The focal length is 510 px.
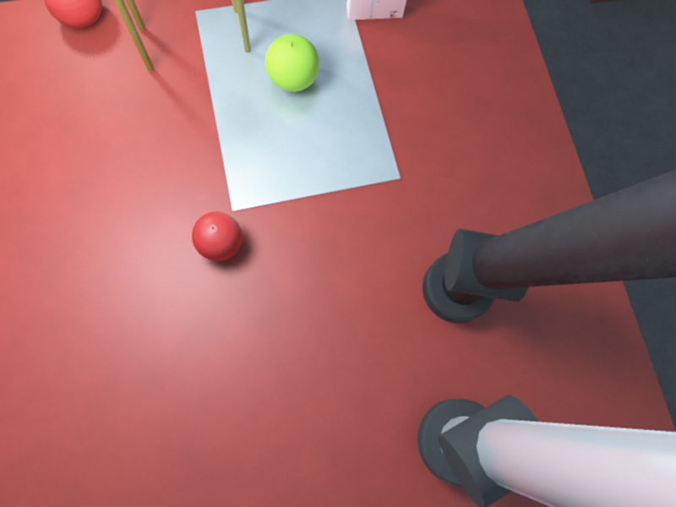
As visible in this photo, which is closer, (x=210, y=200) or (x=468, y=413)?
(x=468, y=413)

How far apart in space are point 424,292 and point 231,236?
0.915 ft

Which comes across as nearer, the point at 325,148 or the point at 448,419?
the point at 448,419

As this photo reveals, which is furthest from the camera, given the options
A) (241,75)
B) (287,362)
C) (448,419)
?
(241,75)

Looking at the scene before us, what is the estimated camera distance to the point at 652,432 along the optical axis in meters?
0.288

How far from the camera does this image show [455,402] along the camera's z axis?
0.657 meters

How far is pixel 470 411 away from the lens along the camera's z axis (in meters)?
0.655

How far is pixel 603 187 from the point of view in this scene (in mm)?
1552

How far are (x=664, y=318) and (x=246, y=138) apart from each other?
1.307m

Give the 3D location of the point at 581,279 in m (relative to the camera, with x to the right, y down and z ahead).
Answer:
(0.173, 0.018, 0.362)

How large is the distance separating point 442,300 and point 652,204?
446mm

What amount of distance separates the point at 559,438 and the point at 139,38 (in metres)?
0.730

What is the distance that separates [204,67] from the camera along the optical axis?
0.817 metres

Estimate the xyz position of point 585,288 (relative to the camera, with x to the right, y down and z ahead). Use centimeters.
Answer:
(36.3, 5.2, 74.8)

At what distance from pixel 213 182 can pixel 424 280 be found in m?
0.344

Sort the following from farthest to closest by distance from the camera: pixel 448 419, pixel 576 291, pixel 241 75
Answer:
pixel 241 75 > pixel 576 291 > pixel 448 419

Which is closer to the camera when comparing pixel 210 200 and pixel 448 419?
pixel 448 419

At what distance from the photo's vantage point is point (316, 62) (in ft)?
2.507

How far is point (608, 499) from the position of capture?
0.283 m

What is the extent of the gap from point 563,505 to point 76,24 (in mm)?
887

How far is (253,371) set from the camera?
2.254ft

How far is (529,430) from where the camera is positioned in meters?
0.416

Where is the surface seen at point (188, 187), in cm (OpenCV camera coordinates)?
(-22.3, -9.9, 75.7)
